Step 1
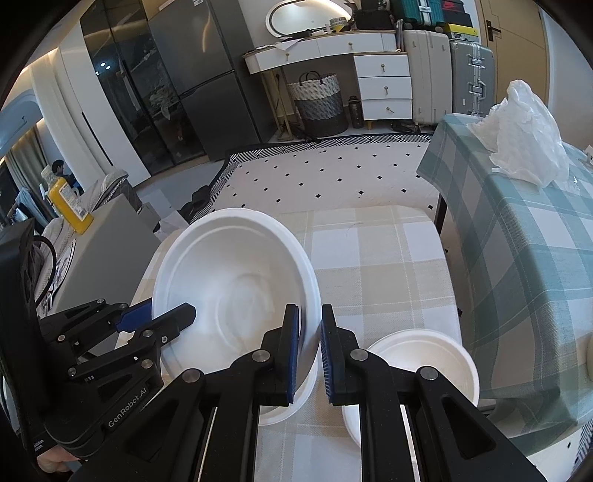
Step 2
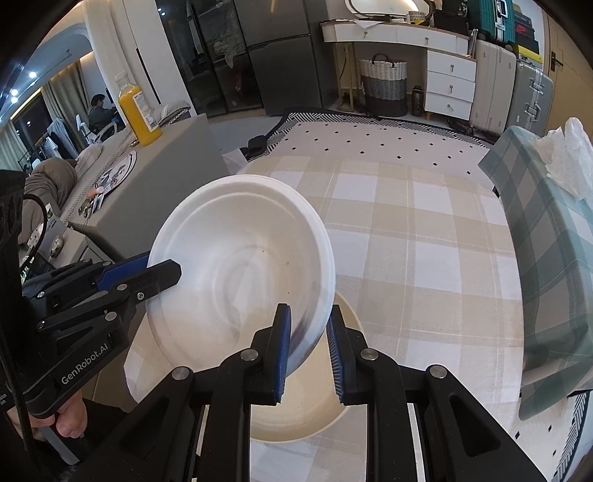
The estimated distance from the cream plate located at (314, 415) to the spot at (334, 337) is 0.20 metres.
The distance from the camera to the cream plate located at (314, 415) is 0.22 metres.
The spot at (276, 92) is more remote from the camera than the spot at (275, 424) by 1.40 metres.
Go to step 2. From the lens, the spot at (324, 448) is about 0.20 metres away.
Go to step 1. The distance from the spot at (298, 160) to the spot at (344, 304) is 1.34 metres.
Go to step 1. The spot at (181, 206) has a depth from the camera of 1.55 metres.
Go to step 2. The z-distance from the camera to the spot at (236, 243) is 0.17 metres.
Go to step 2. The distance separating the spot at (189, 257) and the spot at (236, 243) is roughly 0.04 metres.
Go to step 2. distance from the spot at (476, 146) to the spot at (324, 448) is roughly 1.86 metres
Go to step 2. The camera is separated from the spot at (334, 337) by 0.09 metres.
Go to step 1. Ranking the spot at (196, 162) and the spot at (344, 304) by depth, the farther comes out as the spot at (196, 162).
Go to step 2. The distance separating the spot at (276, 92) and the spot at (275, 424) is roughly 2.16 metres.
